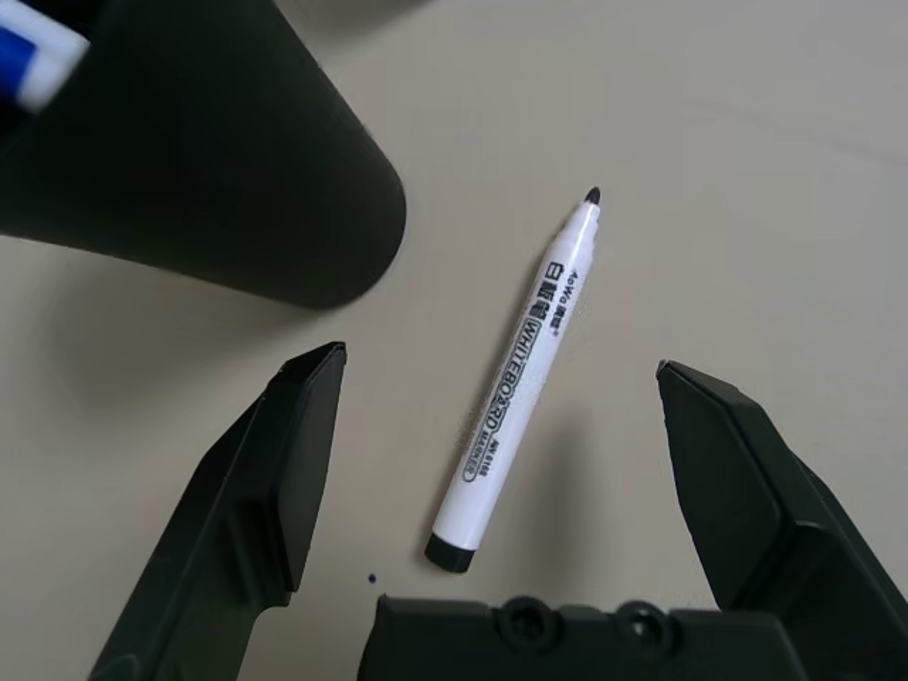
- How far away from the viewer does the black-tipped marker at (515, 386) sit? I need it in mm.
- 158 millimetres
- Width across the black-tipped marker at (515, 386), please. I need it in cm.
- 1.4 centimetres
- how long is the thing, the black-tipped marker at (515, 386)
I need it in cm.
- 12.0 centimetres
